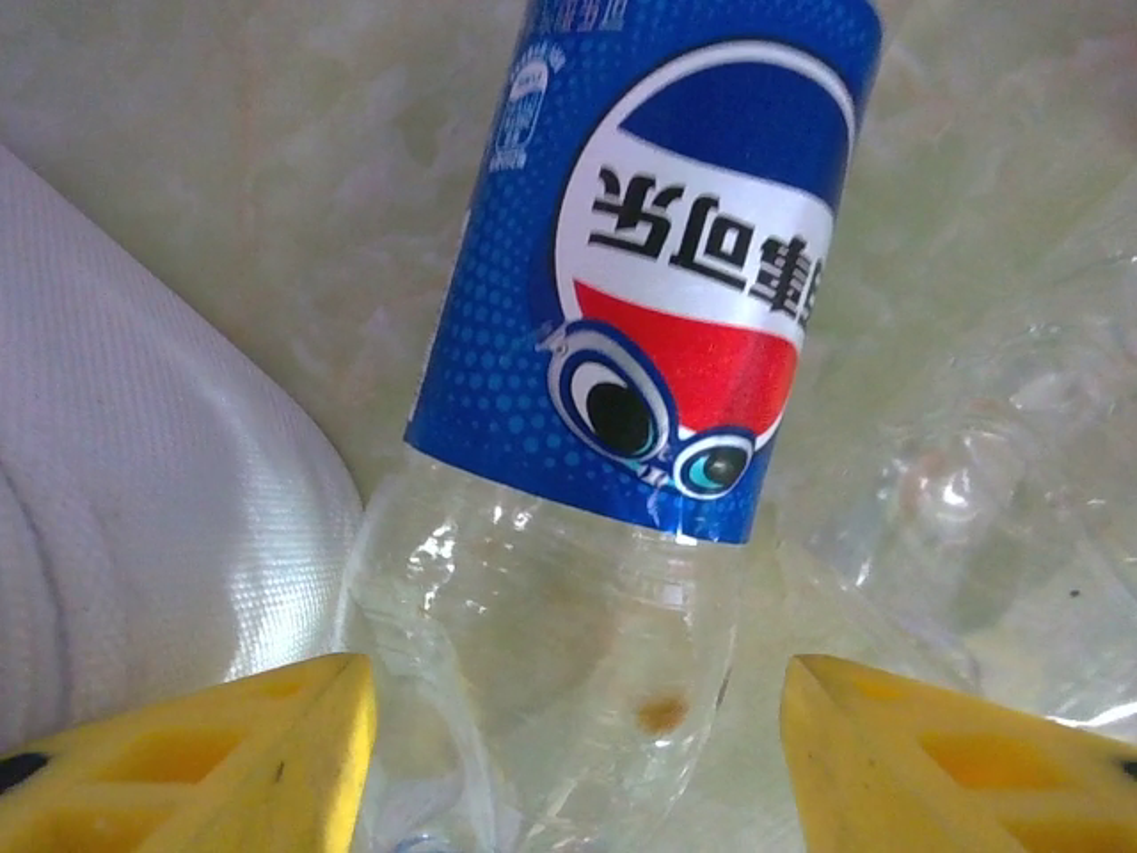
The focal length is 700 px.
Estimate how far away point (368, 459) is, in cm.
15.0
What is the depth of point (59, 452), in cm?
8.0
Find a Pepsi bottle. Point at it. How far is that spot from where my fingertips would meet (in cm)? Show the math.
Where the fingertips would meet: at (576, 644), depth ~ 9.5 cm
Pepsi bottle: at (636, 502), depth ~ 8.9 cm
Ahead = object depth - fingertip depth = 8.9 - 9.5 = -0.6 cm
Right of the fingertips ~ 0.8 cm
Down from the fingertips ~ -2.0 cm
Straight-line distance = sqrt(ahead**2 + right**2 + down**2) = sqrt((-0.6)**2 + 0.8**2 + (-2.0)**2) = 2.2 cm
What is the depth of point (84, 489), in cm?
8.0
